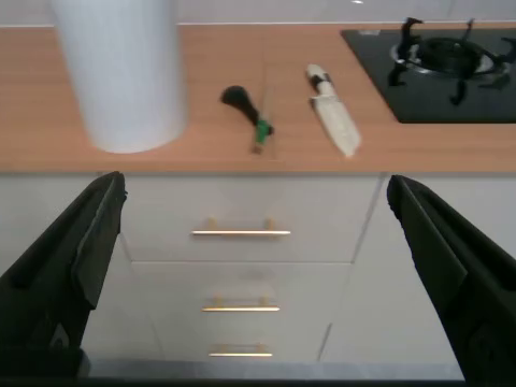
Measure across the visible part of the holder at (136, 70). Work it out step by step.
Physical span ≈ 13.2 cm
Endpoints: (71, 79), (182, 64)
Span in the image = sqrt((182 - 71)^2 + (79 - 64)^2) = 112 px
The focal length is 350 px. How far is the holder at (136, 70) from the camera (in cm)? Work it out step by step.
Depth = focal length * physical span / span in the image = 350 * 13.2 / 112 = 41.2 cm
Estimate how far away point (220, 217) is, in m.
0.532
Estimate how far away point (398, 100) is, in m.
0.549
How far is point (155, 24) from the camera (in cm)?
38.0
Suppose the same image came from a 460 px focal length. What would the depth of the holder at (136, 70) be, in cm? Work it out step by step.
Depth = focal length * physical span / span in the image = 460 * 13.2 / 112 = 54.2 cm
